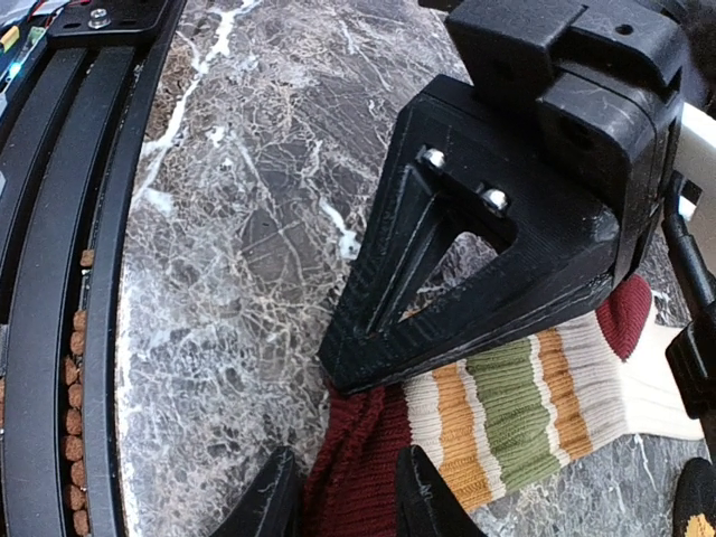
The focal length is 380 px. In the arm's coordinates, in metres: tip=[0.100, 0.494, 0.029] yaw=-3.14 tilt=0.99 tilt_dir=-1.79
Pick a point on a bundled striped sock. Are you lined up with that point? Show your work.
Bundled striped sock: pixel (508, 414)
Spot straight below the gripper: (340, 463)
Gap right in the image ≈ 0.068 m
Gap up in the image ≈ 0.015 m
Image right, in the arm's axes = (cos(yaw), sin(yaw)) = (cos(-3.14), sin(-3.14)) = (-1.000, -0.002)
Image up, in the arm's axes = (-sin(yaw), cos(yaw)) = (0.002, -1.000)
Move = gap right × image right + gap up × image up = 0.068 × (-1.000, -0.002) + 0.015 × (0.002, -1.000) = (-0.068, -0.015) m
Goal = tip + move = (0.100, 0.494) + (-0.068, -0.015) = (0.032, 0.479) m
Distance to move = √((-0.068)² + (-0.015)²) = 0.070 m
Lined up (within 0.02 m)? 0.070 ≥ 0.02, so no
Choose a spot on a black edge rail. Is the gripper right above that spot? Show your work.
Black edge rail: pixel (97, 380)
Spot straight below the gripper: (340, 463)
Gap right in the image ≈ -0.075 m
Gap up in the image ≈ 0.017 m
Image right, in the arm's axes = (cos(yaw), sin(yaw)) = (cos(-3.14), sin(-3.14)) = (-1.000, -0.002)
Image up, in the arm's axes = (-sin(yaw), cos(yaw)) = (0.002, -1.000)
Move = gap right × image right + gap up × image up = -0.075 × (-1.000, -0.002) + 0.017 × (0.002, -1.000) = (0.075, -0.017) m
Goal = tip + move = (0.100, 0.494) + (0.075, -0.017) = (0.175, 0.477) m
Distance to move = √(0.075² + (-0.017)²) = 0.077 m
Lined up (within 0.02 m)? 0.077 ≥ 0.02, so no
